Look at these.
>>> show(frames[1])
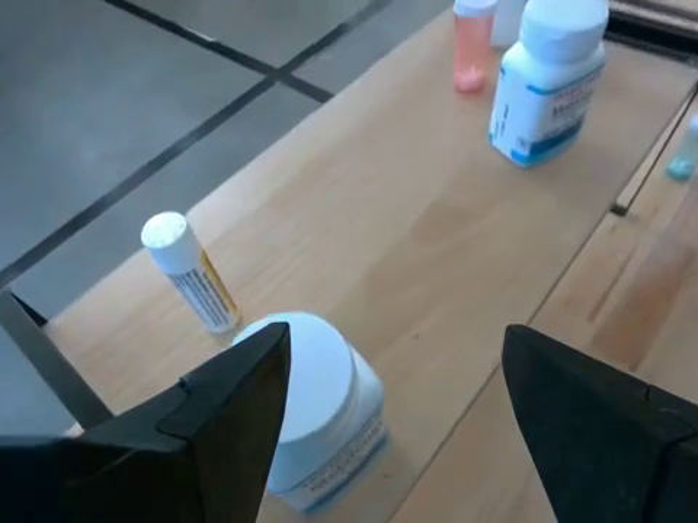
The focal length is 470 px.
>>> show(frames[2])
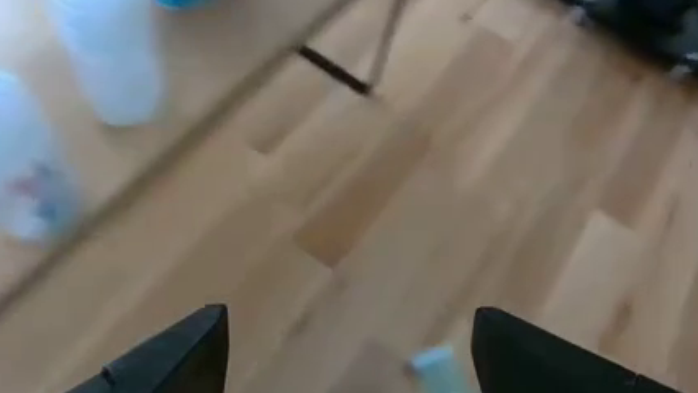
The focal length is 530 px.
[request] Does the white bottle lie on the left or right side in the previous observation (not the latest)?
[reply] right
